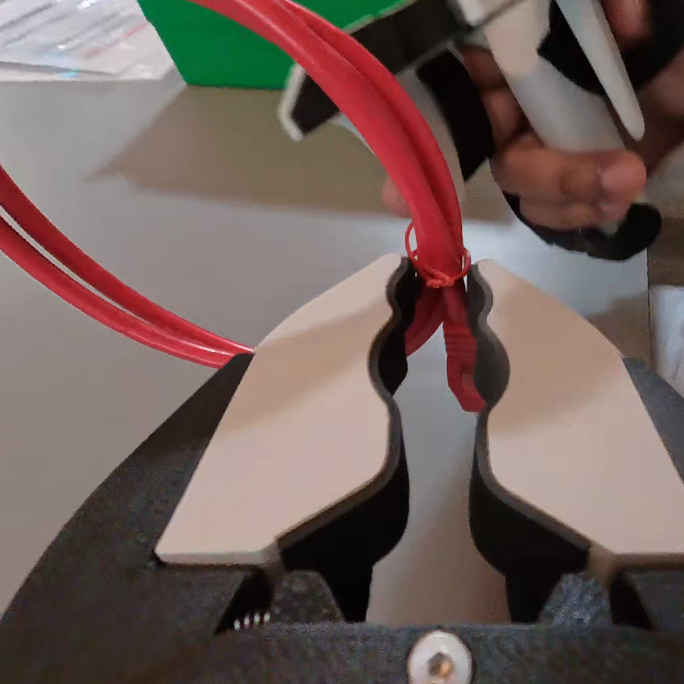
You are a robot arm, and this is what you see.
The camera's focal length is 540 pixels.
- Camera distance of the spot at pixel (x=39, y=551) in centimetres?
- The spot at pixel (x=39, y=551) sits about 22.7 cm away.
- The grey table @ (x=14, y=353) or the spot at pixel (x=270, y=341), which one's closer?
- The spot at pixel (x=270, y=341) is closest.
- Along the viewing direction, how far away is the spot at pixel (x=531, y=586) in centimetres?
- I'd say 7.3 cm.
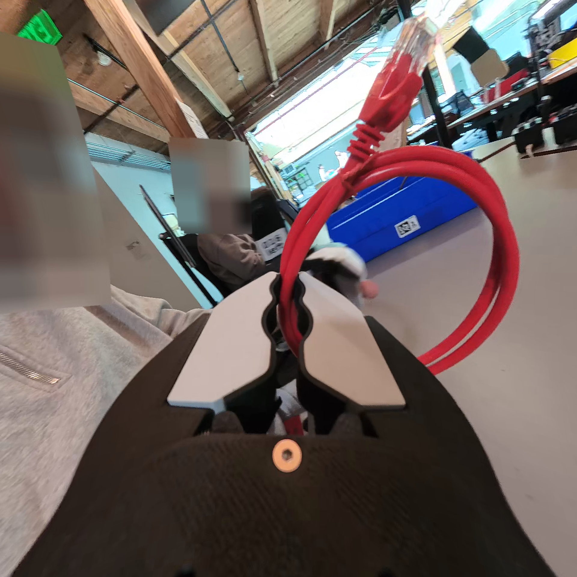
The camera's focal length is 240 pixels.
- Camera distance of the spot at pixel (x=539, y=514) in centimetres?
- The spot at pixel (x=539, y=514) sits about 12.2 cm away.
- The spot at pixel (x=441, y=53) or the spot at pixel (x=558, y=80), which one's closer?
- The spot at pixel (x=558, y=80) is closest.
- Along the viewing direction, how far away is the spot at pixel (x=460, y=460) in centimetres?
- I'd say 5.4 cm.
